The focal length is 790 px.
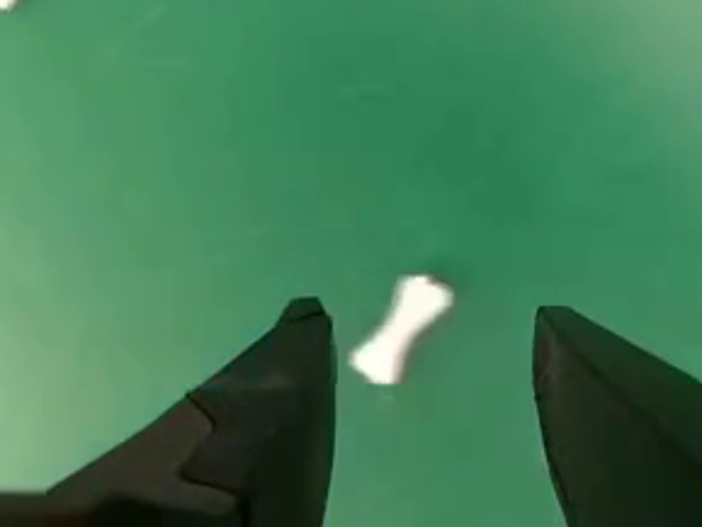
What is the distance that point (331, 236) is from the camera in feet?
0.61

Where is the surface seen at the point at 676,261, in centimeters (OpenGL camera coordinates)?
(7.0, 0.1, -16.8)

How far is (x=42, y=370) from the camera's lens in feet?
0.69

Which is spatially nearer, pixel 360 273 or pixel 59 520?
pixel 59 520

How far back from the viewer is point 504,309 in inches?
7.09

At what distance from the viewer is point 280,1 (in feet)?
0.58

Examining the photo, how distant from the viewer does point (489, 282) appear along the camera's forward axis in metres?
0.18

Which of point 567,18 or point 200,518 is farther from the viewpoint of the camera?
point 567,18

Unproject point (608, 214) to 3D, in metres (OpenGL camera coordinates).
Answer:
(0.056, 0.011, -0.170)

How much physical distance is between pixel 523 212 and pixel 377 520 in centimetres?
8.4

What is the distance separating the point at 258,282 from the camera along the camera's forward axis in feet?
0.63

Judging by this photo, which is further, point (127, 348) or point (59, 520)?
point (127, 348)

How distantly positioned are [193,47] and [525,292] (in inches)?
3.80

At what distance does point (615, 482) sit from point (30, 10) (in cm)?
16.9

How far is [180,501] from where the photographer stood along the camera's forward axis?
59mm

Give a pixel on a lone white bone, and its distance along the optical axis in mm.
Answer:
(404, 329), 183 mm

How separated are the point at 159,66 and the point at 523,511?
0.448 feet

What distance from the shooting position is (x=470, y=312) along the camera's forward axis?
0.18 m
